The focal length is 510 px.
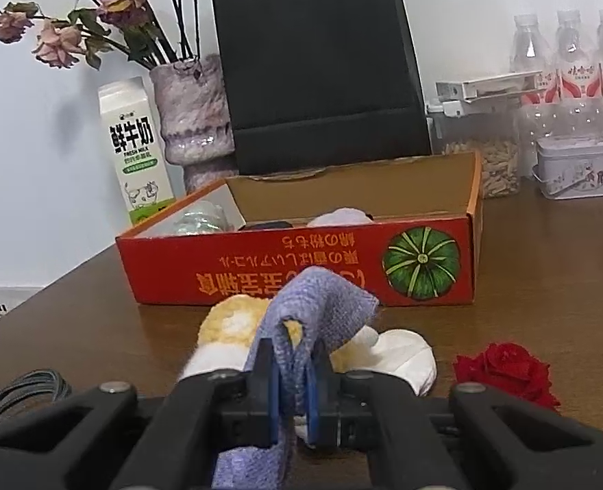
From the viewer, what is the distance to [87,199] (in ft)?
3.13

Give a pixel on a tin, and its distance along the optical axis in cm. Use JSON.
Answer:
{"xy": [580, 165], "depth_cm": 52.6}

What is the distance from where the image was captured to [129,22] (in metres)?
0.59

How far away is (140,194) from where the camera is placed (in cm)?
70.6

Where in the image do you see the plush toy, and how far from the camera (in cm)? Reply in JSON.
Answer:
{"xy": [234, 333], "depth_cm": 28.7}

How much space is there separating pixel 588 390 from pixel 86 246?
0.97 metres

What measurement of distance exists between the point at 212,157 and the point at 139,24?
214 millimetres

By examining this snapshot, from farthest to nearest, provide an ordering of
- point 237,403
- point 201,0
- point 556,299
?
point 201,0 > point 556,299 > point 237,403

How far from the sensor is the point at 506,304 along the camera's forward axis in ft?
1.19

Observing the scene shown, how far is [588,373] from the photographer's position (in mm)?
261

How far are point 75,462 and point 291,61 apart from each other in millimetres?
625

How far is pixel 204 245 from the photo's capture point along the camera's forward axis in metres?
0.43

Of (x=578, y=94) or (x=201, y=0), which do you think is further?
(x=201, y=0)

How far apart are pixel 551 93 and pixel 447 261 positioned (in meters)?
0.38

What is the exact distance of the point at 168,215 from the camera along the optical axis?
54.6cm

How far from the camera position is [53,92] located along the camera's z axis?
89.2cm

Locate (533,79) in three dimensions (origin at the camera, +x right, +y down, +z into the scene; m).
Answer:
(0.267, -0.188, 0.519)

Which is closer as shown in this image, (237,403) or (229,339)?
(237,403)

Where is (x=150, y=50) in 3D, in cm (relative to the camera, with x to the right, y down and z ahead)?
(-21.6, -27.8, 67.0)

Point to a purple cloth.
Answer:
(323, 305)

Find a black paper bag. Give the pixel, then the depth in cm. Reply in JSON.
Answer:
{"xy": [316, 66], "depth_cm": 61.7}
